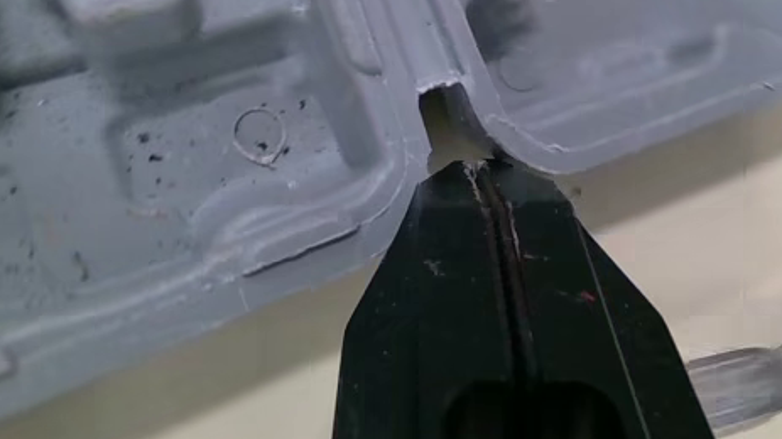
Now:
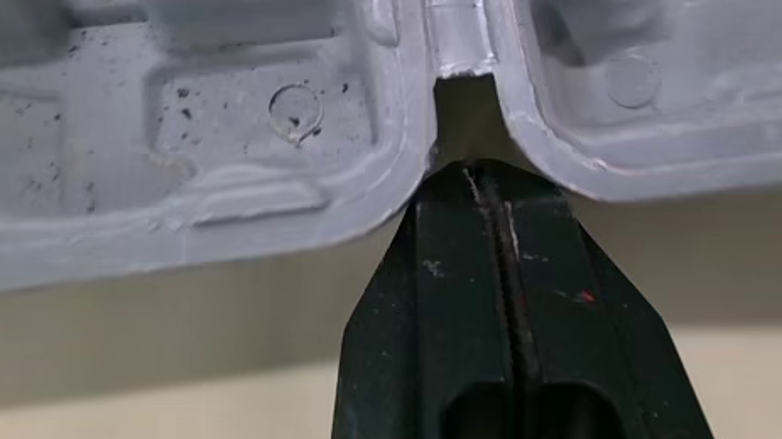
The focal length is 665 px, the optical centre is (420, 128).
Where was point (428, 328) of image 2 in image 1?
on the gripper
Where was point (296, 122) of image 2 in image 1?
moved
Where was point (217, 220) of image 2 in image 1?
moved
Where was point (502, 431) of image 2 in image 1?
on the gripper
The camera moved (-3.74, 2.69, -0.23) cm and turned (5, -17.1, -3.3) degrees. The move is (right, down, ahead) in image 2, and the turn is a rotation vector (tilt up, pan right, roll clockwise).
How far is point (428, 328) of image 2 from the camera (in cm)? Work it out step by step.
Same point in image 1: it moves with the camera, so can't triangulate
Depth ~ 6.1 cm
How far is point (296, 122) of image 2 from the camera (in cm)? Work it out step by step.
Same point in image 1: it moved, so can't triangulate
Depth ~ 9.9 cm
